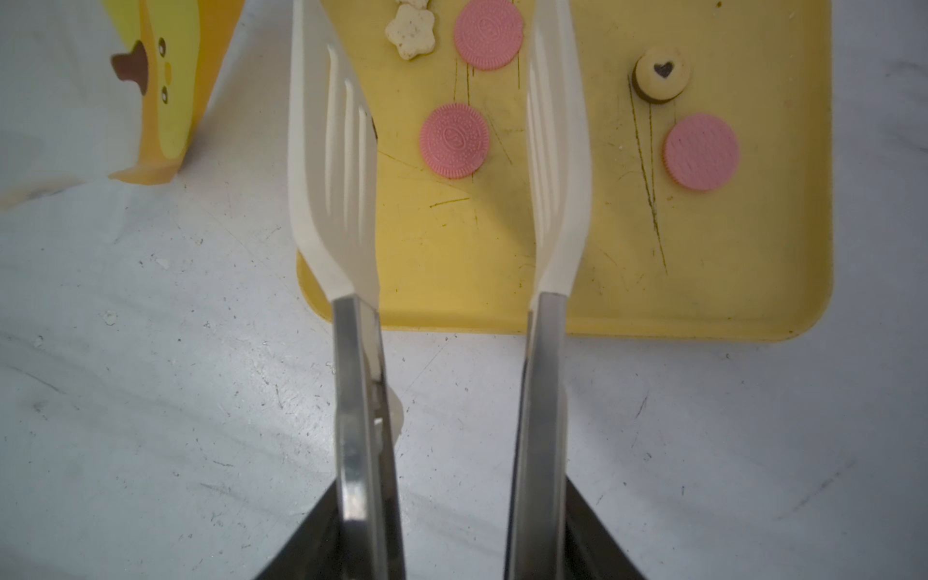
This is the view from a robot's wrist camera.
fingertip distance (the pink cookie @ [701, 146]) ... 0.225m
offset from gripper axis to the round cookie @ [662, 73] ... 0.126m right and 0.110m up
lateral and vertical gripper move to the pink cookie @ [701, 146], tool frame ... 0.150m right and 0.073m up
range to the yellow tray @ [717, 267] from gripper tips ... 0.201m
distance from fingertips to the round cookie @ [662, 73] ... 0.239m
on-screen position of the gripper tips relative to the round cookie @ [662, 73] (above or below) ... below
